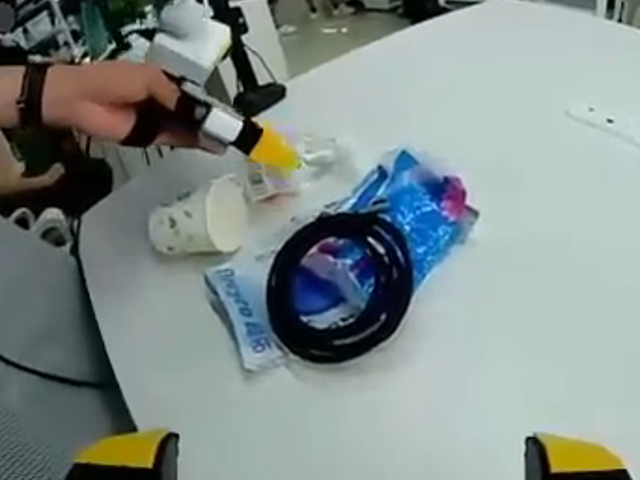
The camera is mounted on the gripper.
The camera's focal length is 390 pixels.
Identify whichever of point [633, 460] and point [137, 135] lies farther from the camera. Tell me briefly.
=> point [137, 135]
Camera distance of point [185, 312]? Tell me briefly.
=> Close to 34.0cm.
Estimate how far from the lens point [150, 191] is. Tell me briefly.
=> Around 52.6cm.
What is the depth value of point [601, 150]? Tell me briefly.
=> Around 35.1cm.
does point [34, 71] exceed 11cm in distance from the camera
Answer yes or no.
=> yes
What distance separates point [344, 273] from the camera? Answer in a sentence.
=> It's about 27.9cm away.
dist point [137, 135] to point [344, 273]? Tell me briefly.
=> 23.9cm
